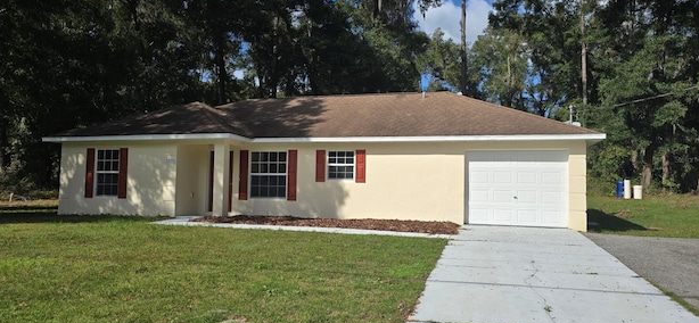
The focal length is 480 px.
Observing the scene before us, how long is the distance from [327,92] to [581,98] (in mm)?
17429

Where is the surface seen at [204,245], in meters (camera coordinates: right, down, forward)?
(-2.64, 1.52, 8.74)

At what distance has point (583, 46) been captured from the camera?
1261 inches

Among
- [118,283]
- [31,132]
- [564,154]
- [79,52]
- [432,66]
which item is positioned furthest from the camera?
[432,66]

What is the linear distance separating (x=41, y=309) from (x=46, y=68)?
620 inches

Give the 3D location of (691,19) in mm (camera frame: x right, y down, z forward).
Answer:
(20159, -8353, 28527)

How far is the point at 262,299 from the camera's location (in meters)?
5.24

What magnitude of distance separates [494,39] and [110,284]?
4408 cm

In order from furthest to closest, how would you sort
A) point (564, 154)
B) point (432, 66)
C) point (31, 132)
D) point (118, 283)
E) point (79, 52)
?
point (432, 66) → point (31, 132) → point (79, 52) → point (564, 154) → point (118, 283)

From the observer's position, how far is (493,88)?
4243 centimetres

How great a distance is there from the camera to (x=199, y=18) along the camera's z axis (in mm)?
26978

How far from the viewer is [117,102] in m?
22.1

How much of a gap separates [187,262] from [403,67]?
1147 inches

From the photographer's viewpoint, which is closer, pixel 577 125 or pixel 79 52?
pixel 577 125

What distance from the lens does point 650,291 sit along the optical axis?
615cm

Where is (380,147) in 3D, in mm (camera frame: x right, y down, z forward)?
(895, -407, 13757)

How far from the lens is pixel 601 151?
29723 mm

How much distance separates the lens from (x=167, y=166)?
45.5 ft

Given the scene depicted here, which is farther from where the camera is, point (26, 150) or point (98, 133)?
point (26, 150)

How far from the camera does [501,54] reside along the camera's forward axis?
42990 mm

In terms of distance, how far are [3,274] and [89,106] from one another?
17.1m

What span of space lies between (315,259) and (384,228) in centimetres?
454

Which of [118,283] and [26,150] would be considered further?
[26,150]
